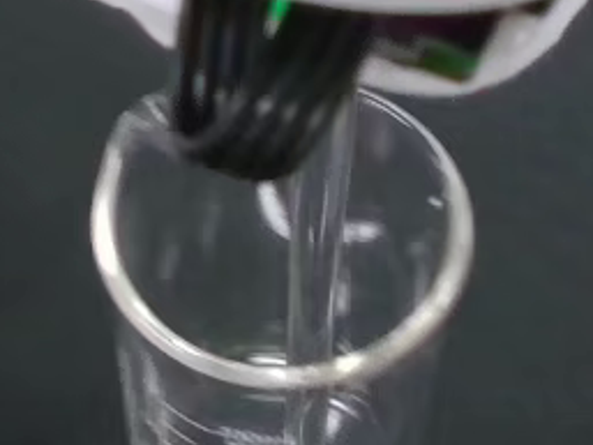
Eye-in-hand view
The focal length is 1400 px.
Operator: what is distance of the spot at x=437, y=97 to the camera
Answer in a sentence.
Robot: From the viewpoint of this photo, the spot at x=437, y=97 is 400 millimeters away.
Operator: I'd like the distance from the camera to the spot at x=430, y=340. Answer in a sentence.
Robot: As far as I can tell, the spot at x=430, y=340 is 250 millimeters from the camera.
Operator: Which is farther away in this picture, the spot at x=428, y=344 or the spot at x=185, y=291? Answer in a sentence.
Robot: Ranking the spot at x=428, y=344 and the spot at x=185, y=291 by depth, the farther comes out as the spot at x=185, y=291.
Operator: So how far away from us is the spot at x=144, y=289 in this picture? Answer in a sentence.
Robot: The picture puts the spot at x=144, y=289 at a depth of 278 millimeters.
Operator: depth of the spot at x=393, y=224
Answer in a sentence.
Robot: The spot at x=393, y=224 appears at a camera distance of 282 millimeters.
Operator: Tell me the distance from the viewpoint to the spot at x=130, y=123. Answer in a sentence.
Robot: Along the camera's viewing axis, the spot at x=130, y=123 is 270 millimeters out.
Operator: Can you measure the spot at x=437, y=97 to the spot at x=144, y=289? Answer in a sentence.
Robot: The direct distance between the spot at x=437, y=97 and the spot at x=144, y=289 works out to 148 millimeters.
